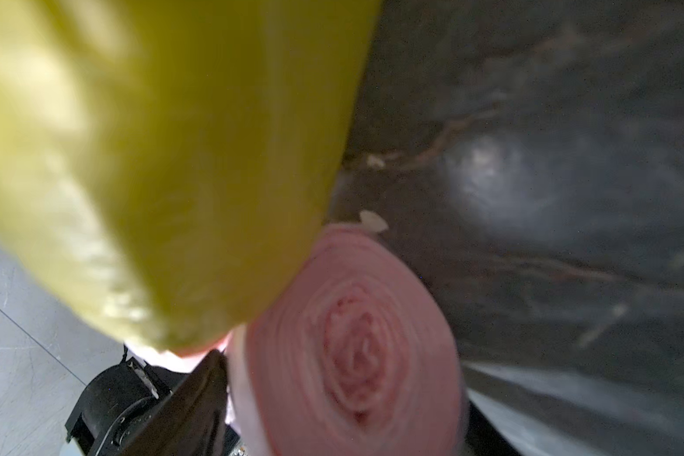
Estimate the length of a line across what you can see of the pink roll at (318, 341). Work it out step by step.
True size: about 5.1 cm
Endpoints: (231, 341), (454, 341)
Size in pixels = 454 - 231 = 223 px
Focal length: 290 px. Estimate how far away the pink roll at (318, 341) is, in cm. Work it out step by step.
Depth = focal length * true size / size in pixels = 290 * 5.1 / 223 = 6.6 cm
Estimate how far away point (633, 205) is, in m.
0.039
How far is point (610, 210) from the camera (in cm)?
4.1
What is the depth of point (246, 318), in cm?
6.3
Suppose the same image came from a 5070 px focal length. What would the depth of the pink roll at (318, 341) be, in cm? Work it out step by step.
Depth = focal length * true size / size in pixels = 5070 * 5.1 / 223 = 116.0 cm
